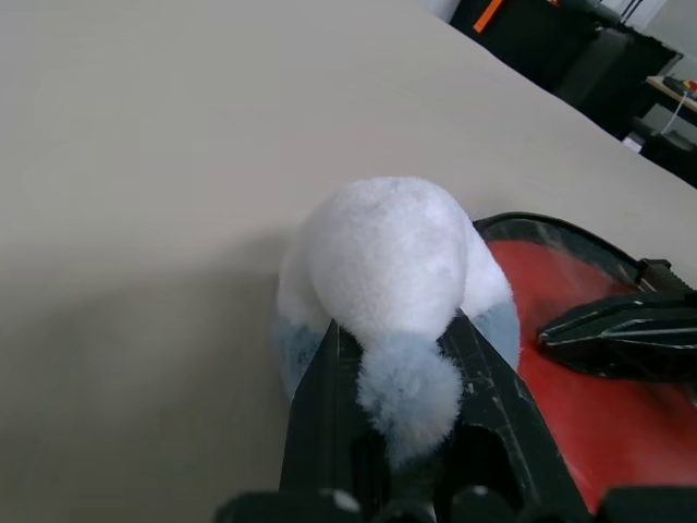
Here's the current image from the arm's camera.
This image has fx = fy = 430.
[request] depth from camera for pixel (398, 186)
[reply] 89mm
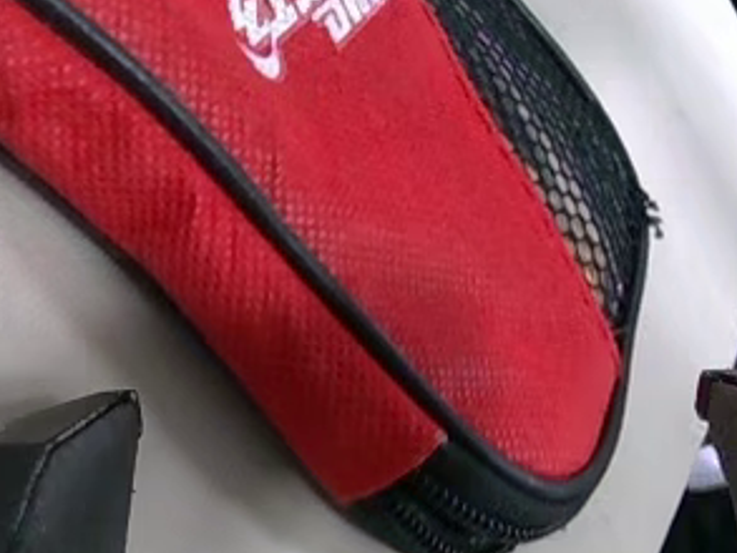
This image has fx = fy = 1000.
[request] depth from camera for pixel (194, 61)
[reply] 106mm
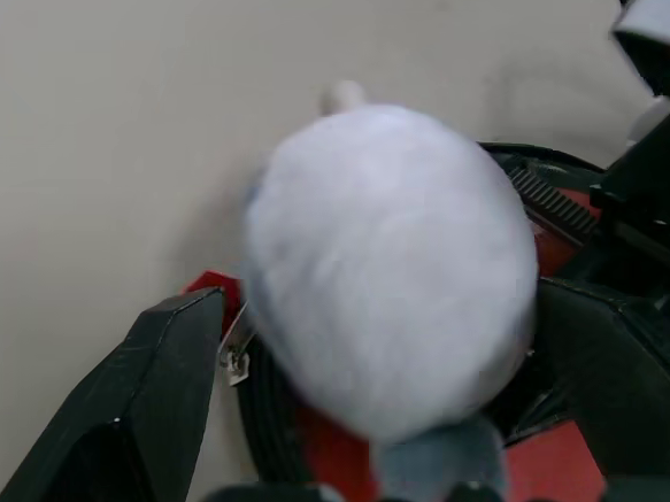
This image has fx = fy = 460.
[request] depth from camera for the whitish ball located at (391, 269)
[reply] 84mm
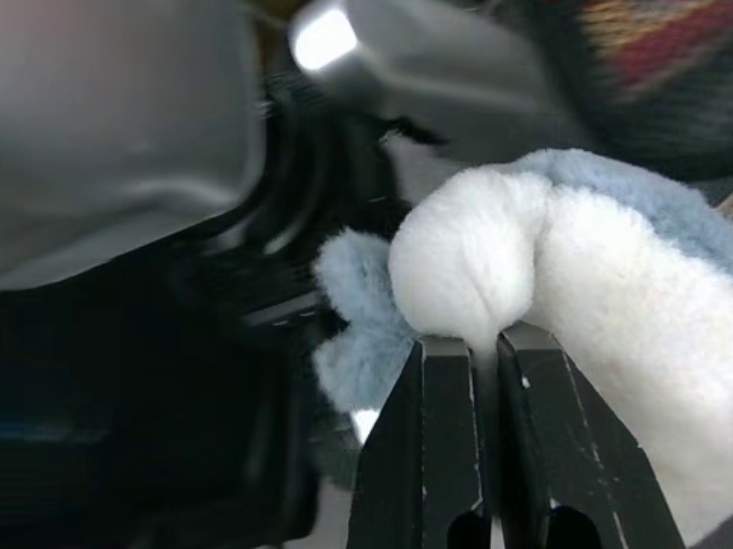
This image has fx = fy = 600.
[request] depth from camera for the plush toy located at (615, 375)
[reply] 96mm
